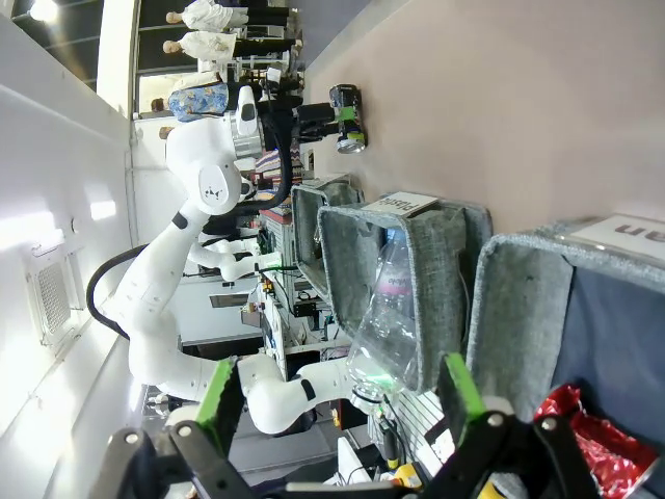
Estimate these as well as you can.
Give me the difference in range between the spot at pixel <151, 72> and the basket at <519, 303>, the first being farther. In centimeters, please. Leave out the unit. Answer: 385.7
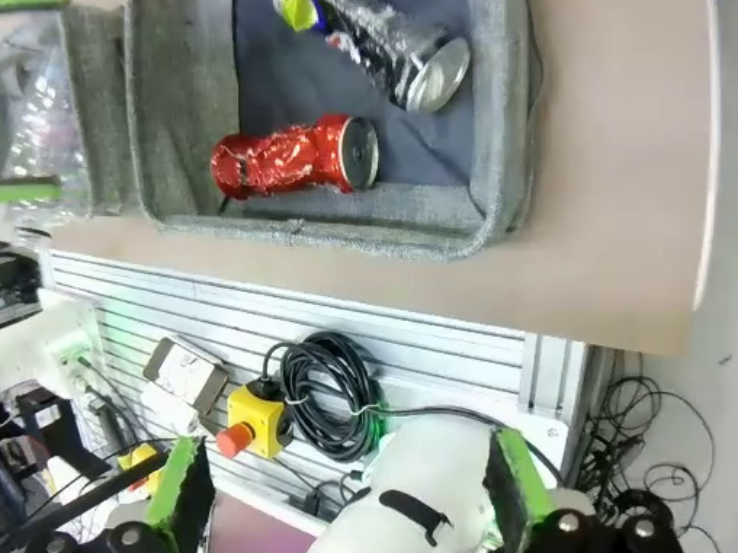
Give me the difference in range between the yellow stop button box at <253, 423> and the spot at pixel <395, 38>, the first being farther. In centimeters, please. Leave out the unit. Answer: 37.3
